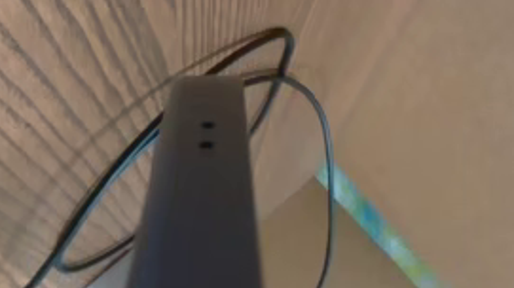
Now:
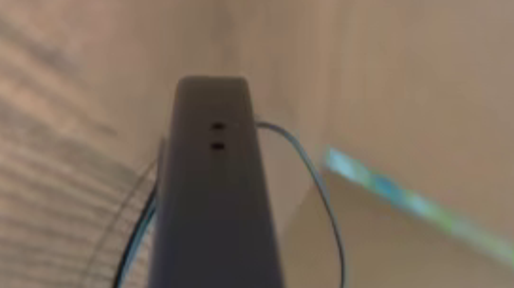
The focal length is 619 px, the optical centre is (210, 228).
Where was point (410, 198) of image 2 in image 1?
[388, 234]
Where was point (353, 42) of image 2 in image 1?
[407, 50]
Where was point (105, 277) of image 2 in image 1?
[82, 183]
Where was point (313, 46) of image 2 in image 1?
[374, 33]
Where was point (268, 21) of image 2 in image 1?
out of view
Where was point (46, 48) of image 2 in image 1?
out of view
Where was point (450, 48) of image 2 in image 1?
[511, 87]
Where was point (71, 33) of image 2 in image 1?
out of view
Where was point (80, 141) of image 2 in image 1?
out of view
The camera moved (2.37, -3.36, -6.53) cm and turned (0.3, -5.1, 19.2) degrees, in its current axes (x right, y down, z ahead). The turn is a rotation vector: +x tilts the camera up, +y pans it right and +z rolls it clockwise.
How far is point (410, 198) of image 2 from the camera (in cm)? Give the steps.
In image 1: (388, 234)
Lens distortion: small
Corrected for the turn = (388, 234) rotated by (-0.3, 5.1, -19.2) degrees = (441, 167)
Parallax in x = 441 − 410 = 31 px
Pixels from centre = 441 − 210 = 231 px
Depth = (focal length × move right − pixels from centre × move ahead) / parallax = (619 × 2.37 − 231 × (-6.53)) / 31 = (1467.03 − (-1508.43)) / 31 = 2975.46 / 31 = 96.0 cm
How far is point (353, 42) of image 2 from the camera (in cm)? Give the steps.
In image 1: (407, 50)
Lens distortion: small
Corrected for the turn = (407, 50) rotated by (-0.3, 5.1, -19.2) degrees = (396, -17)
Parallax in y = -17 − 42 = -59 px
Pixels from centre = -17 − 228 = -245 px
Depth = (focal length × move down − pixels from centre × move ahead) / parallax = (619 × (-3.36) − (-245) × (-6.53)) / (-59) = (-2079.84 − 1599.85) / (-59) = -3679.69 / (-59) = 62.4 cm
